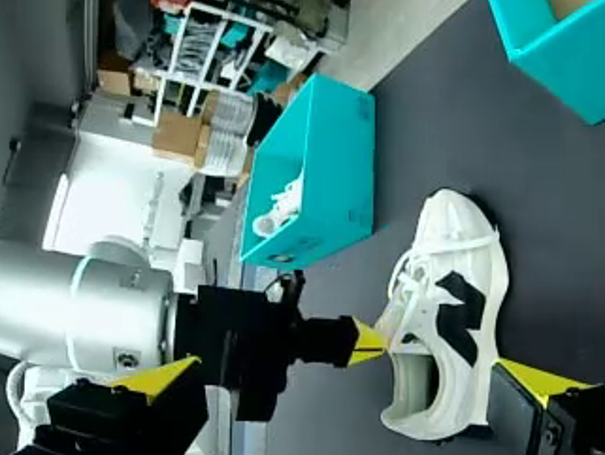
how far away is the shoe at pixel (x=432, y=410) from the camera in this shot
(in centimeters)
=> 34.1cm
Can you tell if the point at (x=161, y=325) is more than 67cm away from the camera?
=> no
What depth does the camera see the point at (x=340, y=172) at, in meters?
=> 0.679m
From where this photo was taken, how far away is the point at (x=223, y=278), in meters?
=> 1.828m
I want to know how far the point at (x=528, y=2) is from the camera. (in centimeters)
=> 32.2cm
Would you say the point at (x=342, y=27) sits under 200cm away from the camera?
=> no
